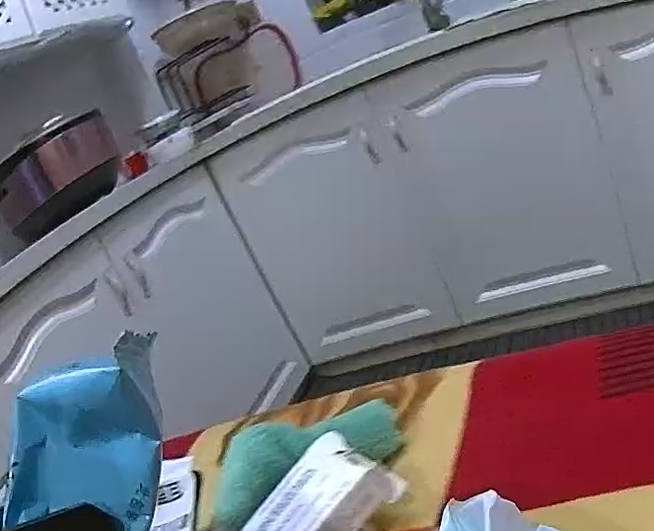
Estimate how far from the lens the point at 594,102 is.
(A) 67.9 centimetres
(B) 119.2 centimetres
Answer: (B) 119.2 centimetres
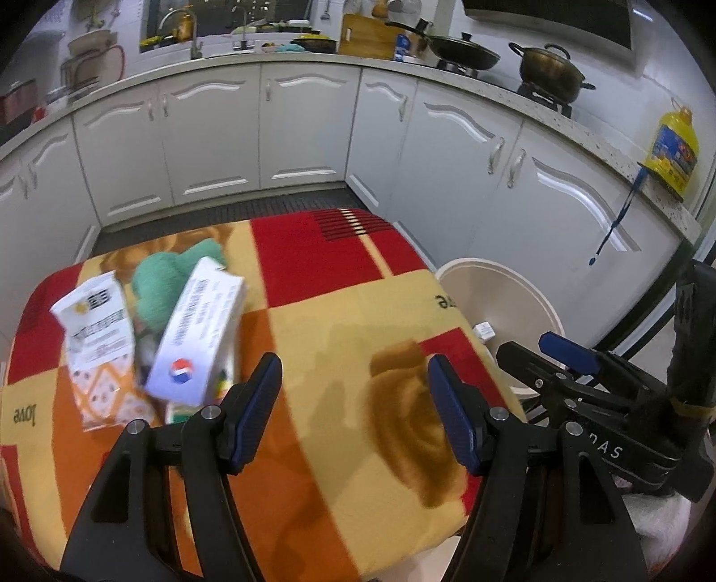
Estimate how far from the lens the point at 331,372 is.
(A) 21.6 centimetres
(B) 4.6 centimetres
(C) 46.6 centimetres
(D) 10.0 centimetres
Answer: (A) 21.6 centimetres
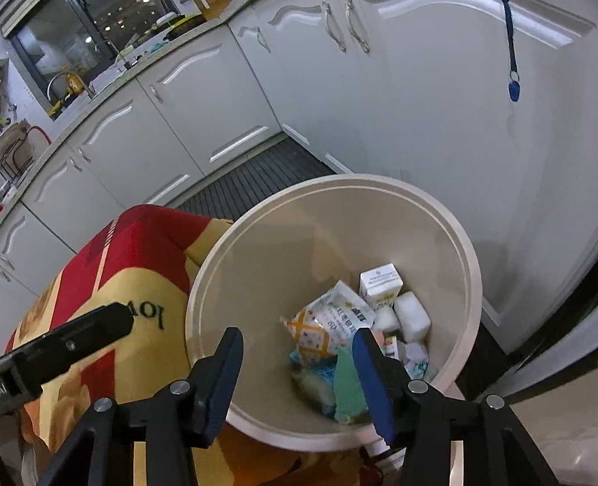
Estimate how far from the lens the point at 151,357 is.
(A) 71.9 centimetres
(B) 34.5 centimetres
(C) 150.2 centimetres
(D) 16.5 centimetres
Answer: (D) 16.5 centimetres
